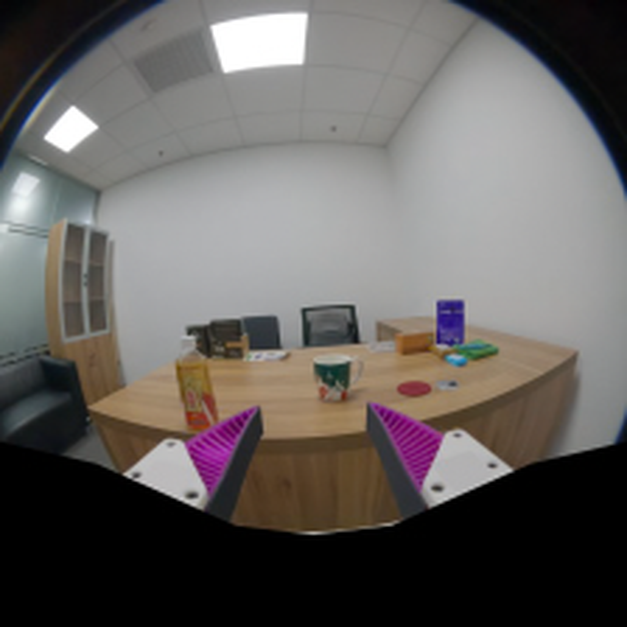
(1) Find the distance between the purple box at (452,323) and the camera. Measure in centimeters. No need to be exact. Answer in a sentence.
Solution: Its depth is about 86 cm.
(2) Of the spot at (312,183) and the long wooden table at (382,379), which one is farther from the camera? Answer in a sentence.
Solution: The spot at (312,183) is the farther one.
(3) Quick one: depth of the spot at (438,188) in centimeters? No need to be exact. Tell me briefly.
Solution: 142 cm.
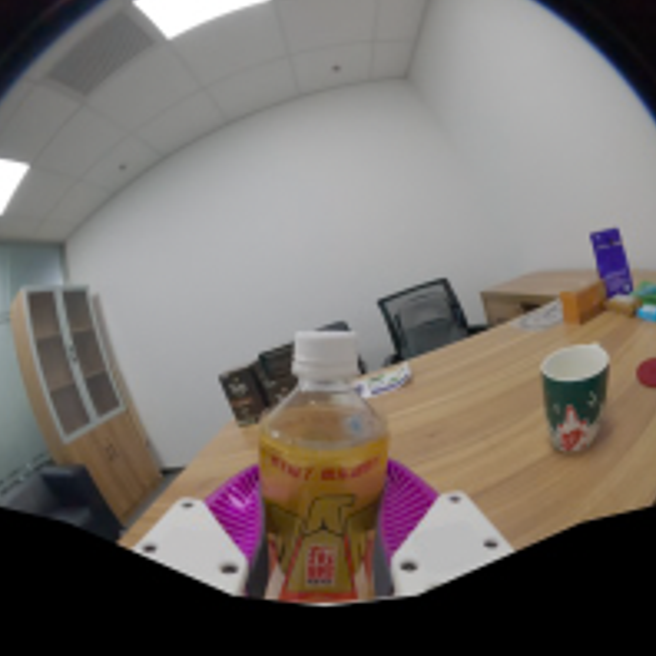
(4) Find the distance between the spot at (478,203) and the camera. Measure in centimeters. No need to be exact. Answer in a sentence.
Solution: Its depth is about 165 cm.
(5) Of the wooden counter at (485,422) and the spot at (508,319), which one is farther from the camera? Answer in a sentence.
Solution: The spot at (508,319) is the farther one.
(6) Quick one: depth of the spot at (246,286) in centimeters? No need to be exact. Tell me briefly.
Solution: 178 cm.
